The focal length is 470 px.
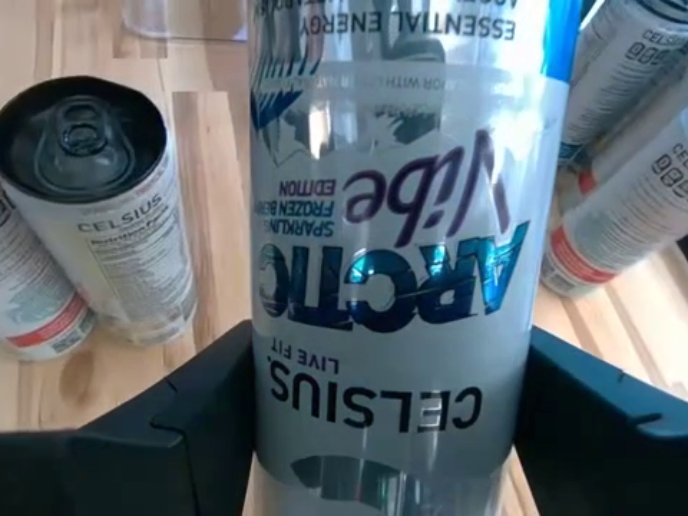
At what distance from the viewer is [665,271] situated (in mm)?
391

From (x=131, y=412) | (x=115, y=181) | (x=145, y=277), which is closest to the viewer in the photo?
(x=131, y=412)

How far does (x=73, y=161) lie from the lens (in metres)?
0.150

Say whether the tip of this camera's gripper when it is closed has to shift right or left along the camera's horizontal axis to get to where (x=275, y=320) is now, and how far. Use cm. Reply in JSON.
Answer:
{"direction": "left", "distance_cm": 2.0}

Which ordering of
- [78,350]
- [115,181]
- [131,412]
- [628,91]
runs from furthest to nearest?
[628,91]
[78,350]
[115,181]
[131,412]

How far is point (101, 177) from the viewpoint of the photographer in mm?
150

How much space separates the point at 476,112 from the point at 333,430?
53 millimetres

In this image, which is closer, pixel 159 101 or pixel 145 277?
pixel 145 277

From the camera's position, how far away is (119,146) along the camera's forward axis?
15.6cm

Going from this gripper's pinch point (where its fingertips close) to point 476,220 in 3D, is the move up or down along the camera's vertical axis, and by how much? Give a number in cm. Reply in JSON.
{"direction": "up", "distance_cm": 2.4}

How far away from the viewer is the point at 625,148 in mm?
322

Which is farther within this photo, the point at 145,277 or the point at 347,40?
the point at 145,277

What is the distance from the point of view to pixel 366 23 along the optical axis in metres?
0.063

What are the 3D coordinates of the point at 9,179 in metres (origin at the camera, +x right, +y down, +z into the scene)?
(-0.105, -0.024, 0.142)

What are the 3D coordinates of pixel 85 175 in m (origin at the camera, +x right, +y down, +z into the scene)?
(-0.085, -0.027, 0.149)

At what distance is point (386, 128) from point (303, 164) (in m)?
0.013

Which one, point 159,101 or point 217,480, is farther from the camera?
point 159,101

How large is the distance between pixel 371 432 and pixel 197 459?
27mm

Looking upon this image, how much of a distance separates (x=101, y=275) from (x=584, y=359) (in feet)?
0.574

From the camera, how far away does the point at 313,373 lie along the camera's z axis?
2.90 inches

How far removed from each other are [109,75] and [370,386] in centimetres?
38.9

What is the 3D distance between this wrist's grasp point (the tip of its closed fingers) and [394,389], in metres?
0.038

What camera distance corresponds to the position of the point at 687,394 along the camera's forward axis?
1.113ft

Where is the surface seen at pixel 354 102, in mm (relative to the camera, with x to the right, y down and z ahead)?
(1, -22, 65)

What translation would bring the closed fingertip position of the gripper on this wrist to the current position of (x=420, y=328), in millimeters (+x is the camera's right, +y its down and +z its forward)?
(3, -8, -39)

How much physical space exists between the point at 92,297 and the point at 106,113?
0.089 m

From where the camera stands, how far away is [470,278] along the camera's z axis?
0.070m
